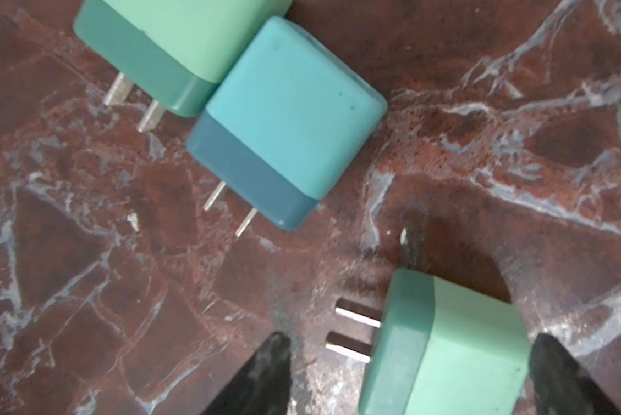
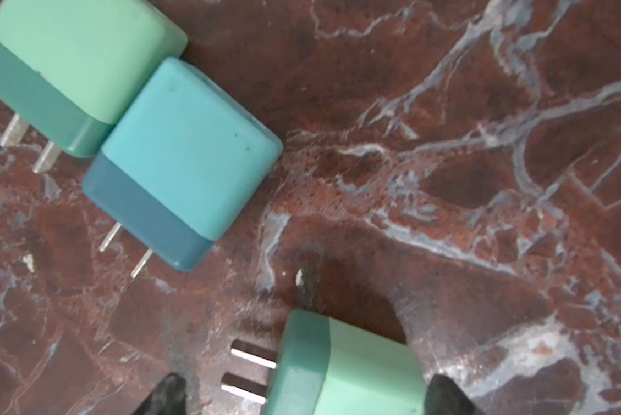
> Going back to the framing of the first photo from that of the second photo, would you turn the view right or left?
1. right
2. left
2.
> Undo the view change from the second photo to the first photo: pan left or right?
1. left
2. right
2.
